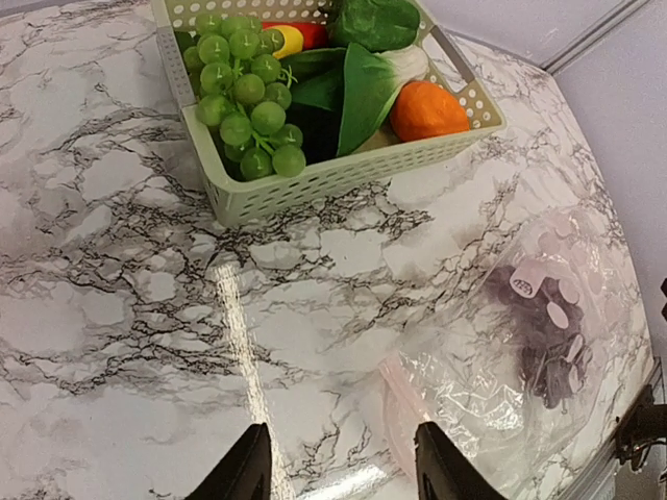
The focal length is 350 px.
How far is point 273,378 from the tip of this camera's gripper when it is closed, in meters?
0.158

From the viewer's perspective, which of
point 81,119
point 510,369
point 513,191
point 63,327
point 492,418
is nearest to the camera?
point 63,327

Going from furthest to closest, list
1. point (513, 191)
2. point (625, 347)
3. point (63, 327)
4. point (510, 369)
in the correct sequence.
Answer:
point (625, 347) → point (513, 191) → point (510, 369) → point (63, 327)

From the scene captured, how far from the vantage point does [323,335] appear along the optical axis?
264 millimetres

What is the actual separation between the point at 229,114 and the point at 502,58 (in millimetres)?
603

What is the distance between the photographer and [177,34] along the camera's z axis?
0.207 m

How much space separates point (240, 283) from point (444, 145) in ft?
0.666

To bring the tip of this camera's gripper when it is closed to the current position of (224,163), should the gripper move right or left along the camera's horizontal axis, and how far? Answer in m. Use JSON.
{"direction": "left", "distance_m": 0.069}

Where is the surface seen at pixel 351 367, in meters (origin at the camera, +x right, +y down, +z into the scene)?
(0.009, 0.086, 0.266)

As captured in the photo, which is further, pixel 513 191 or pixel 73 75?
pixel 513 191

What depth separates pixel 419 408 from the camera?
279mm

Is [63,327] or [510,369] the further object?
[510,369]

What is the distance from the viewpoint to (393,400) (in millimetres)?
272

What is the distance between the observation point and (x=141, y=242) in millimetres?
227

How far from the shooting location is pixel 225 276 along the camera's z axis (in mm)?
246

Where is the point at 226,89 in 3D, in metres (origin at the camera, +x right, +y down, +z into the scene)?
(-0.063, -0.093, 0.173)

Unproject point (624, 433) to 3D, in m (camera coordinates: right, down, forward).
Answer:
(0.470, 0.291, 0.397)

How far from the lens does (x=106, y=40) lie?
25.1cm

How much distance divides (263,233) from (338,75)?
5.16 inches

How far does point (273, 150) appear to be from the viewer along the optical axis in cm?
18.9

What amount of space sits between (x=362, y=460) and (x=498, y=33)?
734mm

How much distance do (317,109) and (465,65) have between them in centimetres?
21.5

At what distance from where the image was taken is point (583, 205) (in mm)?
511

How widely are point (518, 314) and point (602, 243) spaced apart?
0.326 m

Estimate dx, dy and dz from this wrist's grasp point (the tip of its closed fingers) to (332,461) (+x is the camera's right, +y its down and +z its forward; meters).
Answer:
(-0.006, 0.102, 0.144)

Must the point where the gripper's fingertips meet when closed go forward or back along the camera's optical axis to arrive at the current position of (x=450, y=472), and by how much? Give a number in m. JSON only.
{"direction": "back", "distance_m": 0.029}
